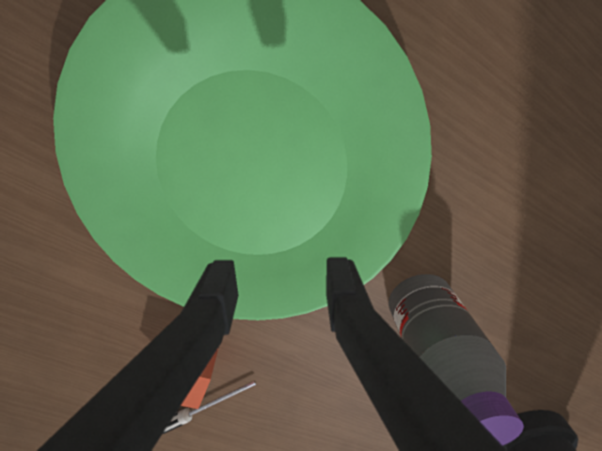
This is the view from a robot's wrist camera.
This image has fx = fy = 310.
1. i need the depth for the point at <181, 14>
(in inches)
5.7 inches from the camera.
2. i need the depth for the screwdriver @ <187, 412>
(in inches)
11.9 inches from the camera.
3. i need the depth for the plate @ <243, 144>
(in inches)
7.4 inches from the camera.
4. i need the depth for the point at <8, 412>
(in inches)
11.9 inches from the camera.
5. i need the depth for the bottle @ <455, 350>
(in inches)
7.1 inches from the camera.
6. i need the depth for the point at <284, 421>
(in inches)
12.8 inches from the camera.
